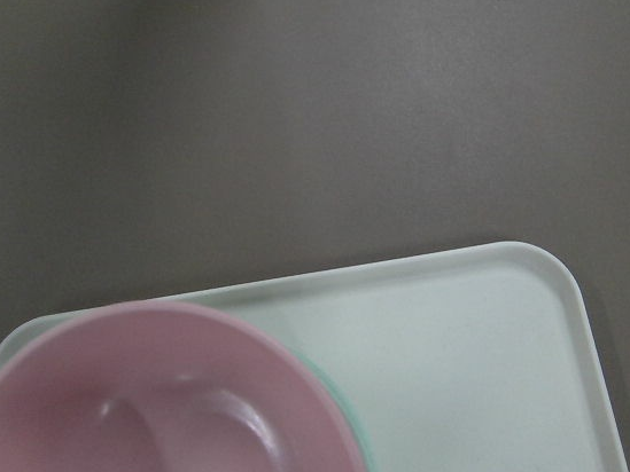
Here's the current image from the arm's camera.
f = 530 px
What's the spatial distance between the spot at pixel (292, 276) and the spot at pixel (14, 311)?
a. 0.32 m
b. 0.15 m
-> b
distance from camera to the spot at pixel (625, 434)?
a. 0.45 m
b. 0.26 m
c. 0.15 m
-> b
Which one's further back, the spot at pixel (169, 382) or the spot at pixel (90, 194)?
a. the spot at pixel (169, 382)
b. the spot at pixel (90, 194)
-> b
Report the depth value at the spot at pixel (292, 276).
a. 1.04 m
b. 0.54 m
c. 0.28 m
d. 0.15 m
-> c
